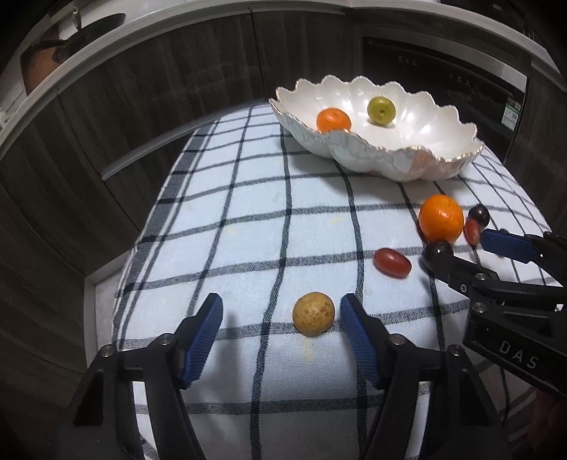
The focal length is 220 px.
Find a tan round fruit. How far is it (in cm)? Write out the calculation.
Position in the image: (313, 312)
Edge pixels: (292, 314), (335, 314)
Size in pixels = 335 - 292 = 43 px
Physical size ≈ 2.5 cm
Distance from the camera = focal length × physical size / size in pixels = 220 × 2.5 / 43 = 12.8 cm
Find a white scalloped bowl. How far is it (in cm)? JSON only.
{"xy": [389, 166], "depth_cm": 16.5}
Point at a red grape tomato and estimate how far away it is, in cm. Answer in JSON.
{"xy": [393, 262], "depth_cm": 14.0}
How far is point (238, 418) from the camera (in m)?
0.096
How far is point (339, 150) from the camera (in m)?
0.174
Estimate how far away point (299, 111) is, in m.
0.275
